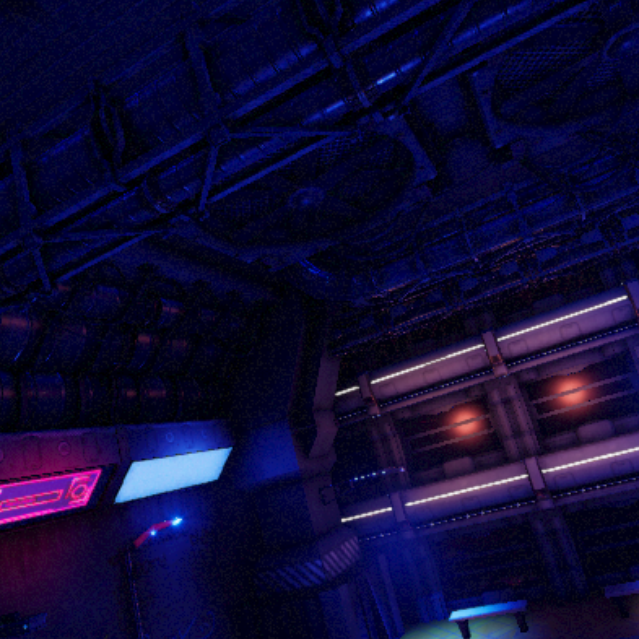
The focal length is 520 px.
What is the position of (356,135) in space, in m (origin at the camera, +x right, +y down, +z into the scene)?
(0.40, -1.84, 5.26)

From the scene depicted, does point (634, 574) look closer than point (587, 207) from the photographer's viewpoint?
No

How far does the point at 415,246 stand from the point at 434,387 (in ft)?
27.3

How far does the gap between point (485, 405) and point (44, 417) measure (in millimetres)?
14279

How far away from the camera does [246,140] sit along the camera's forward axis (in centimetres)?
532

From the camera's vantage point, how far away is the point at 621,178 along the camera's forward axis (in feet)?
35.3

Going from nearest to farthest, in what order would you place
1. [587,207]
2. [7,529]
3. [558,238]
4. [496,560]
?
[587,207], [7,529], [558,238], [496,560]

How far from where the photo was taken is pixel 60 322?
41.8ft

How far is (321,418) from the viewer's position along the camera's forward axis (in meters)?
18.3

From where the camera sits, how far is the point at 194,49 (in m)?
5.05

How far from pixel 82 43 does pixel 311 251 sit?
6686mm

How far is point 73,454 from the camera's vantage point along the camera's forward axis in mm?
12816

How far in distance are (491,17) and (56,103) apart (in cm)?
688

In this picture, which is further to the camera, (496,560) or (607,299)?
(496,560)

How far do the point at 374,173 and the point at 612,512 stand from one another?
562 inches

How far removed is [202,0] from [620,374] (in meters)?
16.8

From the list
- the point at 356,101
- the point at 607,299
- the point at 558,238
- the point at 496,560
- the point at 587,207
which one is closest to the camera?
the point at 356,101

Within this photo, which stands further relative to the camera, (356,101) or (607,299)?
(607,299)

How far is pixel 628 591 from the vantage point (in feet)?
45.6

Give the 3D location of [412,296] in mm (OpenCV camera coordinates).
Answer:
(3203, -750, 17462)

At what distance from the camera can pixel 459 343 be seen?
1877cm

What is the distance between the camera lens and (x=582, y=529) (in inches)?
673

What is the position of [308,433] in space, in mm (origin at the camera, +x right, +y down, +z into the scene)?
(-324, 3952, 17939)
